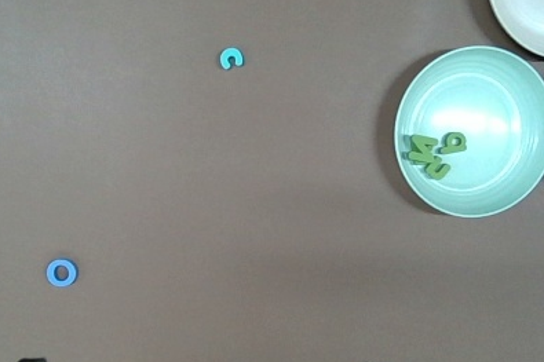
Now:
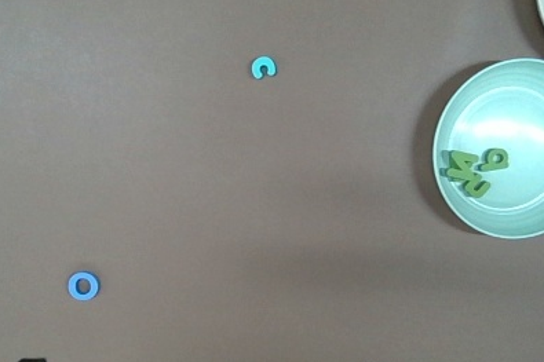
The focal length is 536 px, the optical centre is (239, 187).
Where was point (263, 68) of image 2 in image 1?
[231, 59]
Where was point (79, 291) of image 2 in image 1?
[57, 278]
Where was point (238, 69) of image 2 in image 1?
[208, 60]
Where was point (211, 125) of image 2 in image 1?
[182, 115]
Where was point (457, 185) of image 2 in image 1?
[419, 167]
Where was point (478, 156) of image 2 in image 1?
[438, 139]
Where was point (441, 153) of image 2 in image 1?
[402, 137]
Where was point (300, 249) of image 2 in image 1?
[271, 233]
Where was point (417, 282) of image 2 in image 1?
[384, 262]
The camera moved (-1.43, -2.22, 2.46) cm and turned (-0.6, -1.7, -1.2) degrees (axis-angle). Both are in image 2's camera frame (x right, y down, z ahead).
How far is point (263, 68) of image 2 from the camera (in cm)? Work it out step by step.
Same point in image 1: (231, 59)
Lens distortion: small
With the camera's turn undone = (231, 59) rotated by (0.6, 1.7, 1.2) degrees = (250, 53)
Shift in y = 53 - 68 = -15 px
Pixels from centre = 53 - 187 = -134 px
Depth = (focal length · move down - pixels from centre · move ahead) / shift = (536 · (-2.22) - (-134) · 2.46) / (-15) = (-1189.92 - (-329.64)) / (-15) = -860.28 / (-15) = 57.4 cm
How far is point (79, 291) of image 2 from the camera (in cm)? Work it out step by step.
Same point in image 1: (57, 278)
Lens distortion: small
With the camera's turn undone = (57, 278) rotated by (0.6, 1.7, 1.2) degrees = (73, 268)
Shift in y = 268 - 291 = -23 px
Pixels from centre = 268 - 187 = 81 px
Depth = (focal length · move down - pixels from centre · move ahead) / shift = (536 · (-2.22) - 81 · 2.46) / (-23) = (-1189.92 - 199.26) / (-23) = -1389.18 / (-23) = 60.4 cm
